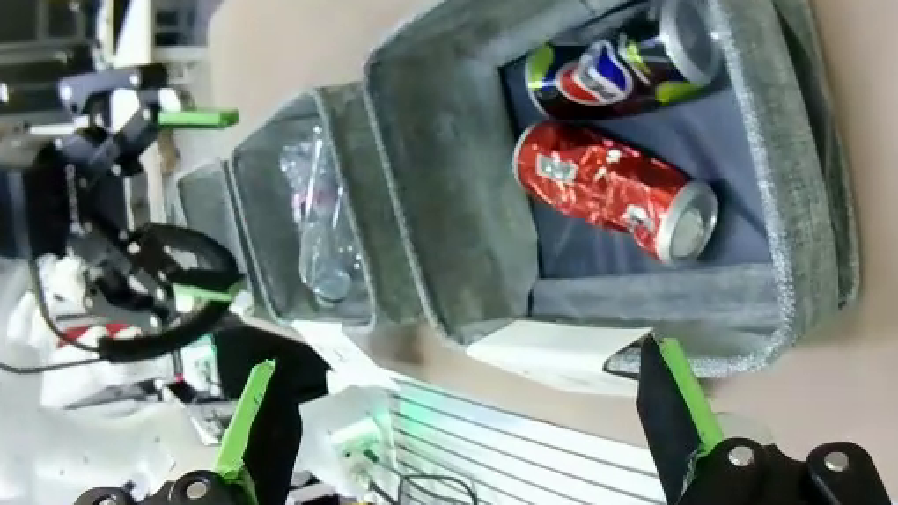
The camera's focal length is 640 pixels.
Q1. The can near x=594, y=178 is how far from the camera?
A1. About 366 mm.

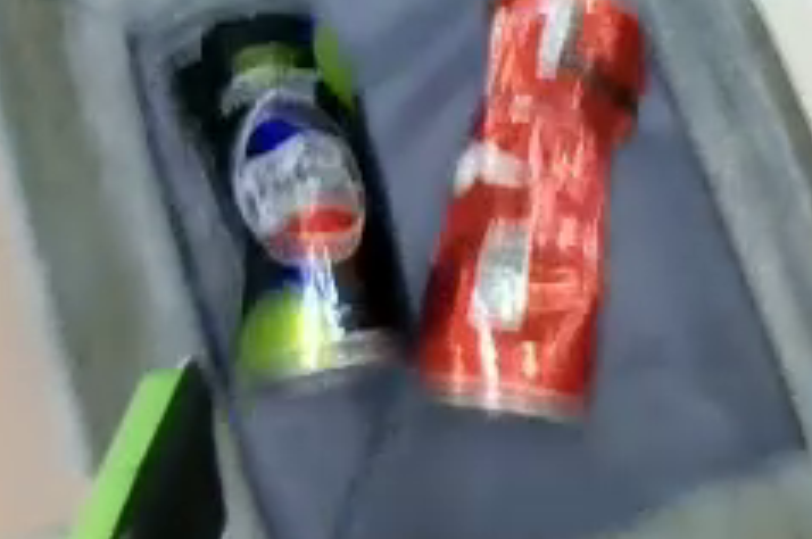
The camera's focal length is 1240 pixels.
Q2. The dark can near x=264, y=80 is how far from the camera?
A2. About 353 mm.

